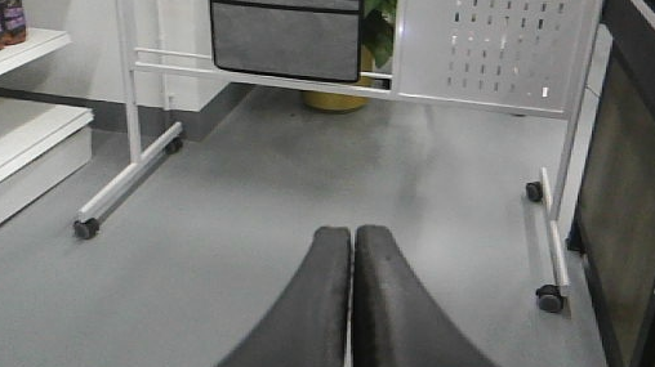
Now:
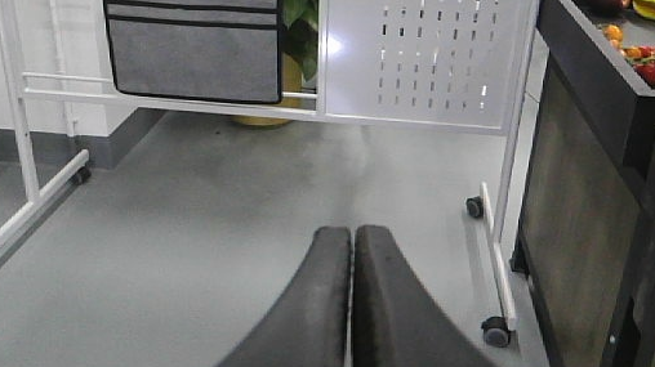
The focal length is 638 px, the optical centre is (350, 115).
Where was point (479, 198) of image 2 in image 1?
[538, 183]
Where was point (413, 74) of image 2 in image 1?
[481, 58]
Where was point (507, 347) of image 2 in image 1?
[559, 311]
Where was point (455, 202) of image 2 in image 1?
[515, 186]
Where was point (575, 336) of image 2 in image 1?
[624, 297]
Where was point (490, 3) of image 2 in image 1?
out of view
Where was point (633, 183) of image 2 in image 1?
out of view
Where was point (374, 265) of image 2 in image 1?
on the gripper
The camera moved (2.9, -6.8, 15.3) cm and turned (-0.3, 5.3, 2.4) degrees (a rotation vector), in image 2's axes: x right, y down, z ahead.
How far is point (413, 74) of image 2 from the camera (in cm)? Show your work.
In image 1: (481, 58)
Lens distortion: small
Without the rotation = (481, 58) rotated by (0.3, -5.3, -2.4) degrees = (418, 51)
Shift in y = 51 - 74 = -23 px
Pixels from centre = 51 - 115 = -64 px
Depth = (focal length * move down - pixels from centre * move ahead) / shift = (638 * (-6.8) - (-64) * 15.3) / (-23) = (-4338.4 - (-979.2)) / (-23) = -3359.2 / (-23) = 146.1 cm
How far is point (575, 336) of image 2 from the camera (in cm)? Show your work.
In image 1: (624, 297)
Lens distortion: small
Without the rotation = (624, 297) rotated by (0.3, -5.3, -2.4) degrees = (563, 277)
Shift in y = 277 - 336 = -59 px
Pixels from centre = 277 - 115 = 162 px
Depth = (focal length * move down - pixels from centre * move ahead) / shift = (638 * (-6.8) - 162 * 15.3) / (-59) = (-4338.4 - 2478.6) / (-59) = -6817 / (-59) = 115.5 cm
